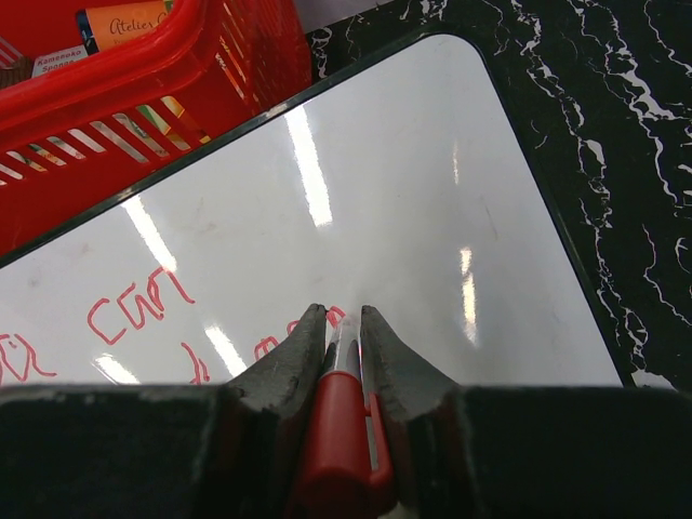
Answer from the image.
Operator: I'd like the distance from the camera to the spot at (335, 237). Use cm. Digits only.
Robot: 20.9
Operator: Not the pixel distance, the real one: how far is the spot at (368, 404) from the spot at (601, 488)? Use cm. Digits only.
Robot: 6.7
Operator: Compare the depth of the spot at (368, 404) and the spot at (383, 101). Which is farther?
Robot: spot at (383, 101)
Operator: Depth of the spot at (601, 488) from the viewer? Use cm. Digits only.
Robot: 2.9
Operator: I want to know how far the spot at (48, 135) is from the camera. Use cm. Digits only.
Robot: 21.9
Operator: Which would the camera see as farther away: the spot at (590, 67) or the spot at (408, 121)?
Robot: spot at (590, 67)
Operator: dist the spot at (335, 237) to the spot at (383, 101)? Use cm. Digits only.
Robot: 6.8
